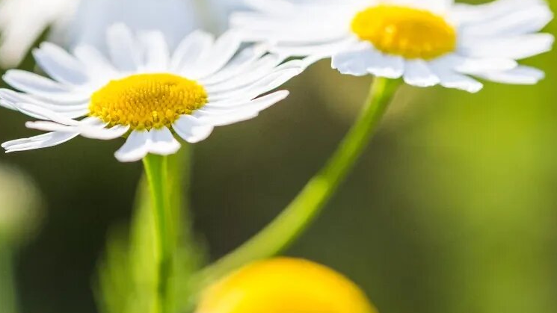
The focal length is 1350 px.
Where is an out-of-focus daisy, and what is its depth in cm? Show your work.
Position in the image: (398, 30)
Edge pixels: (236, 13), (549, 48)
Apparent span = sqrt((549 - 236)^2 + (48 - 13)^2) = 315 px
Real span ≈ 1.9 cm
Depth = focal length * real span / apparent span = 1350 * 1.9 / 315 = 8.1 cm
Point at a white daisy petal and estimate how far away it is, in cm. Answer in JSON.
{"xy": [39, 0], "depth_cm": 10.2}
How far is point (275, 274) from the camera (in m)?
0.087
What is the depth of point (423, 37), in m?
0.081
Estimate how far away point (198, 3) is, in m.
0.095
